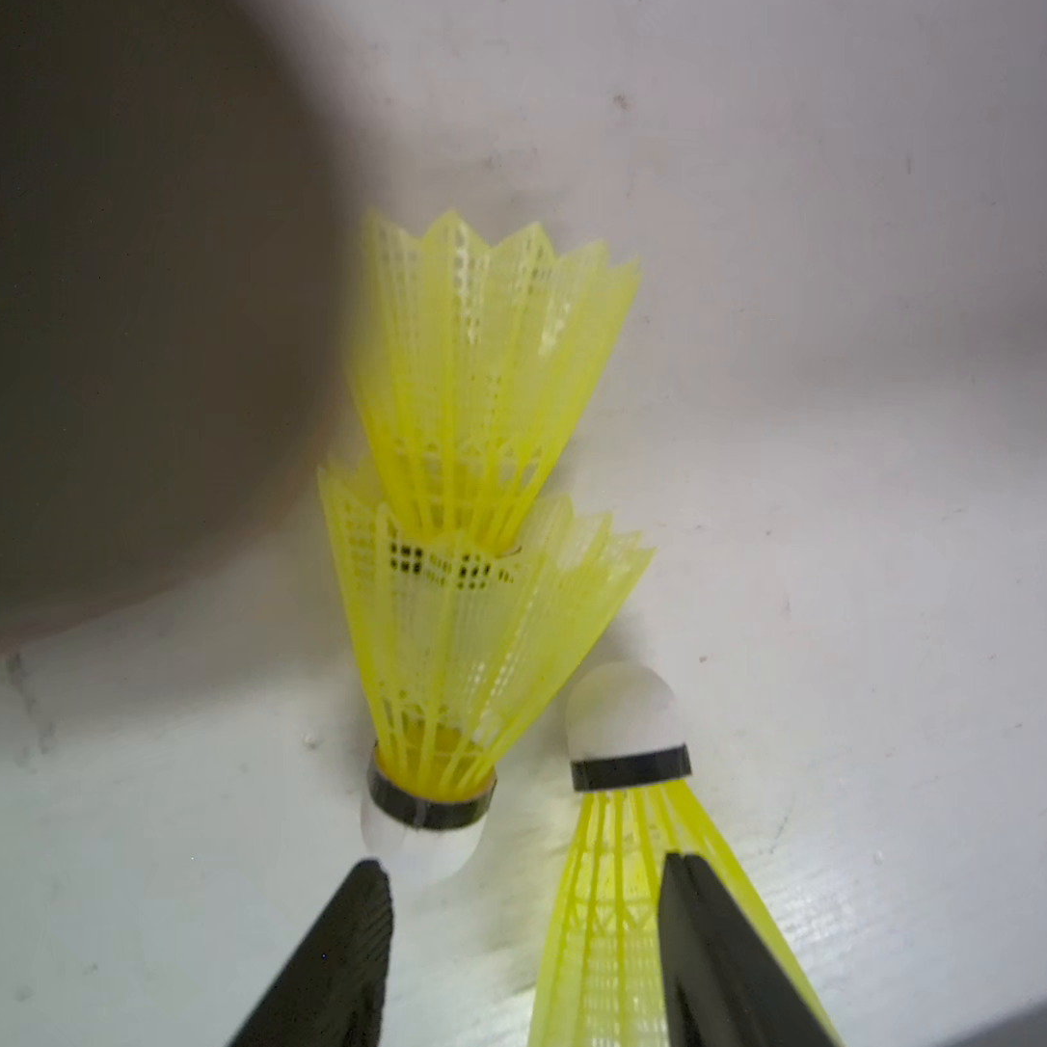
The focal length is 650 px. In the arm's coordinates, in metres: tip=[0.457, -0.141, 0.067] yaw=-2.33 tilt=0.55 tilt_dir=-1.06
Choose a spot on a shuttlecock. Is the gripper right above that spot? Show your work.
Shuttlecock: at (599, 1009)
Going straight down, the gripper lands at: (504, 795)
Error right in the picture: about 0.023 m
Error up in the picture: about -0.049 m
Picture right, in the arm's axes = (cos(yaw), sin(yaw)) = (cos(-2.33), sin(-2.33)) = (-0.688, -0.725)
Picture up, in the arm's axes = (-sin(yaw), cos(yaw)) = (0.725, -0.688)
Move = error right * picture right + error up * picture up = 0.023 * (-0.688, -0.725) + (-0.049) * (0.725, -0.688) = (-0.051, 0.017) m
Goal = tip + move = (0.457, -0.141) + (-0.051, 0.017) = (0.406, -0.124) m
Length of the move = sqrt((-0.051)^2 + 0.017^2) = 0.054 m
Lined up (within 0.02 m)? 0.054 >= 0.02, so no
